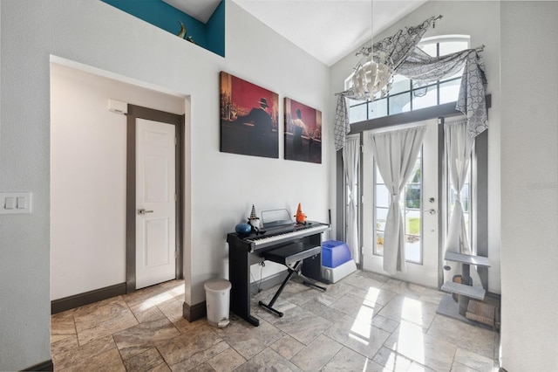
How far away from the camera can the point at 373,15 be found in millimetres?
2992

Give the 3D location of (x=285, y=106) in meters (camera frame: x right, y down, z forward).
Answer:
(0.09, -1.14, 3.19)

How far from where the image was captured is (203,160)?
233 centimetres

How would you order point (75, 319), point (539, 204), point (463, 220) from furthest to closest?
point (463, 220)
point (75, 319)
point (539, 204)

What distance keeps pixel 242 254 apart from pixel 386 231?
2.17 meters

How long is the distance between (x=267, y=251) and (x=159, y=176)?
1803 mm

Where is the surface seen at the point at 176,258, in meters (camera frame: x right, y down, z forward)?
(-1.48, 1.04, 3.20)

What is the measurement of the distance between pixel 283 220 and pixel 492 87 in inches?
111

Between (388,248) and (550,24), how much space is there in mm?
2670

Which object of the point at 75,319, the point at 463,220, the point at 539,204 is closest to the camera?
the point at 539,204

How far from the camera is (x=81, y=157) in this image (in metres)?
2.45

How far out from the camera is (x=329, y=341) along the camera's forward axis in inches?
76.4

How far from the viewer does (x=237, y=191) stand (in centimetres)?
263

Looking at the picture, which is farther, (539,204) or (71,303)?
(71,303)

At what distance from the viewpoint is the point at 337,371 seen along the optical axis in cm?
162

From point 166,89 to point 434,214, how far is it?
346 centimetres

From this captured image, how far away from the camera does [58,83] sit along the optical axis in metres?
2.32

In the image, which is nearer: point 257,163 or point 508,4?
point 508,4

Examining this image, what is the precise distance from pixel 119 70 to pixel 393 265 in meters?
3.84

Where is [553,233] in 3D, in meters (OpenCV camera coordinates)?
(1.59, 0.28, 1.28)

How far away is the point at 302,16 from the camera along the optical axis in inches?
114

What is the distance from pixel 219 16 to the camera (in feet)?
8.62

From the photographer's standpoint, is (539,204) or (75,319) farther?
(75,319)
